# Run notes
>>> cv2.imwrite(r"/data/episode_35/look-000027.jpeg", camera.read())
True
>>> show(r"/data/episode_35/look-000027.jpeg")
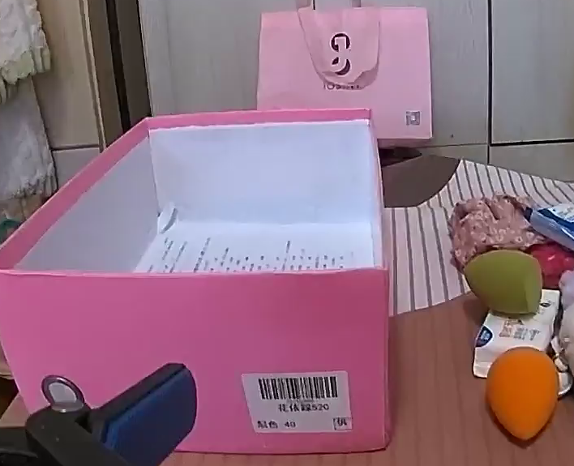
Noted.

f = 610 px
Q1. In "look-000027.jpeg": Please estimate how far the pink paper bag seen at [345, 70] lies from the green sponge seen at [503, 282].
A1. 0.778 m

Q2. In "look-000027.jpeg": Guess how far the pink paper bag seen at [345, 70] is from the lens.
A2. 1.063 m

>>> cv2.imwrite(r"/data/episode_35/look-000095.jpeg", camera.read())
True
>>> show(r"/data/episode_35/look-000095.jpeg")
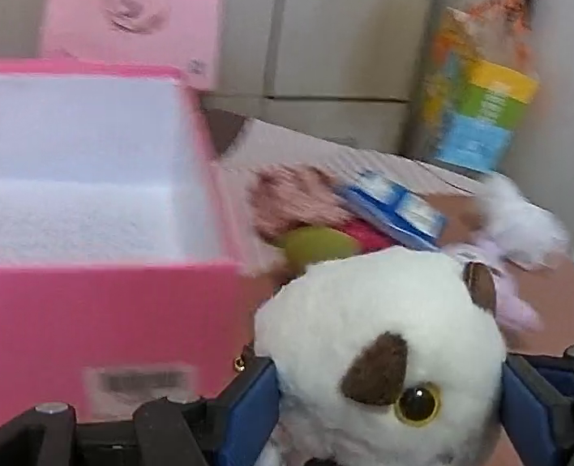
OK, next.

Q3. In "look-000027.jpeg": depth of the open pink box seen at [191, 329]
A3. 0.272 m

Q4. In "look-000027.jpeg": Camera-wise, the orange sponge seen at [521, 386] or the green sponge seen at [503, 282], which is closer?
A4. the orange sponge

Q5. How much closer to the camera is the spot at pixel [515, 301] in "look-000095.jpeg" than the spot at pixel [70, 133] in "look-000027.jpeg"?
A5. 0.982 m

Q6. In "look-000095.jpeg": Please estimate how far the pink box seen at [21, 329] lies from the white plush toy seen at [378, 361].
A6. 0.167 m

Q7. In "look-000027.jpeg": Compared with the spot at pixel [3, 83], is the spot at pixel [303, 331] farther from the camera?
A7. no

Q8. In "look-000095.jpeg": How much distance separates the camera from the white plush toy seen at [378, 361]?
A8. 0.134 m

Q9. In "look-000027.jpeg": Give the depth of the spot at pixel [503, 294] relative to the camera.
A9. 0.357 m

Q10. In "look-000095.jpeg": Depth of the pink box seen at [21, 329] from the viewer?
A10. 0.235 m

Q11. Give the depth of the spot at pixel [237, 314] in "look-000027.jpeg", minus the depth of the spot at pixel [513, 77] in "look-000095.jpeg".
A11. -0.622 m

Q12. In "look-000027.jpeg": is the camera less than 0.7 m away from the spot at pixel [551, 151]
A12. no

